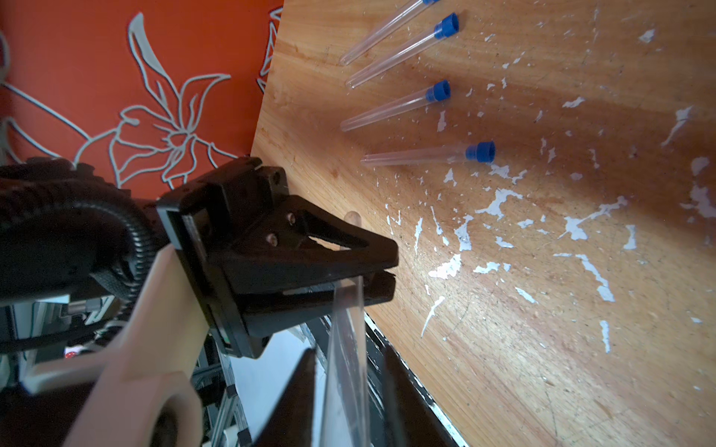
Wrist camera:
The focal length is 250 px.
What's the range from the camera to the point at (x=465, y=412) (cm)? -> Around 22.8 cm.
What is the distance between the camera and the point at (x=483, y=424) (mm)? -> Around 217 mm.
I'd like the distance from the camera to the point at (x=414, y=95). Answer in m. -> Around 0.271 m.
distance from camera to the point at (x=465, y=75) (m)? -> Around 0.241 m.
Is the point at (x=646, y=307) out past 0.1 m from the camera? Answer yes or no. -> Yes.
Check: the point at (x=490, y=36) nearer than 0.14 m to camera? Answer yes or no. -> No.
